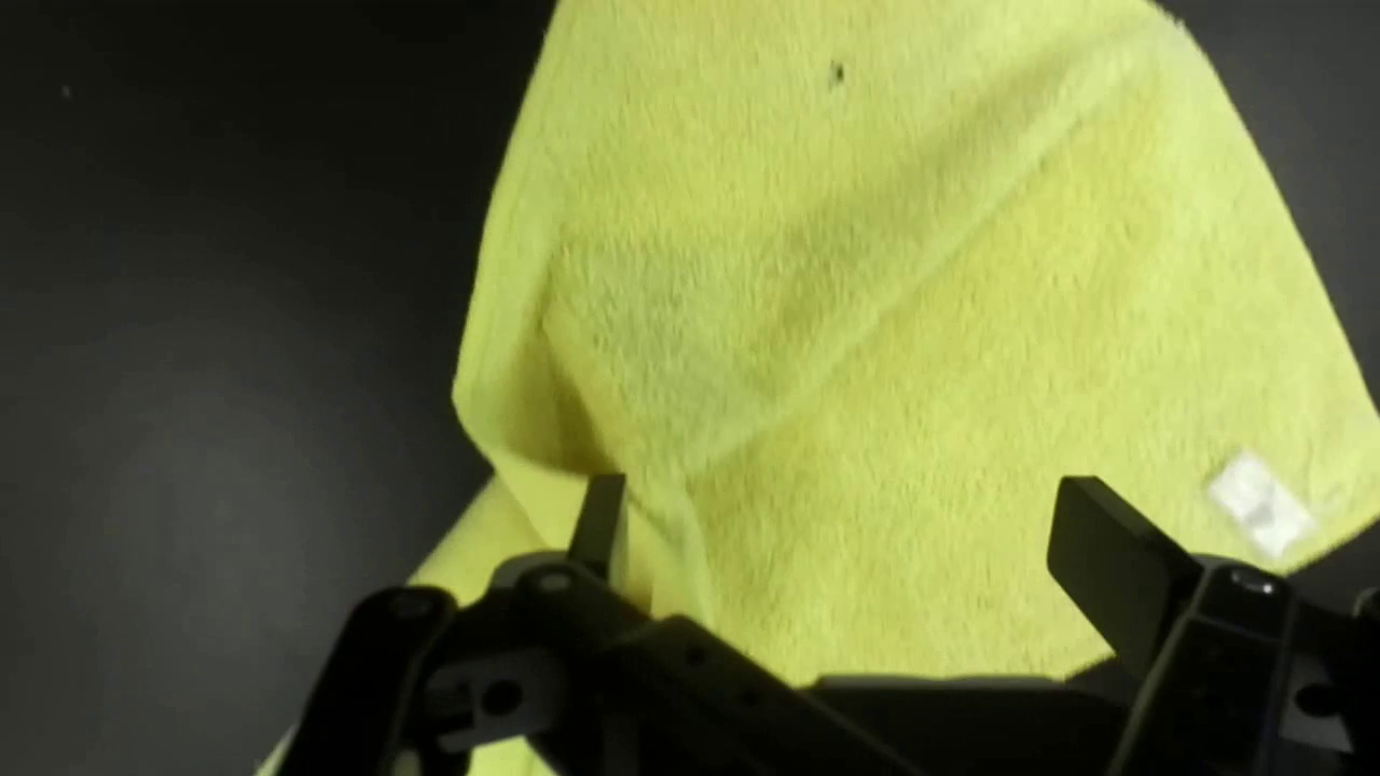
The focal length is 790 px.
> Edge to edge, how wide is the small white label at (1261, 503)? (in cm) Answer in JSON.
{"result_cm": 1.9}
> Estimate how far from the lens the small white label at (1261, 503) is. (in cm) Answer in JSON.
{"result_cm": 25.2}
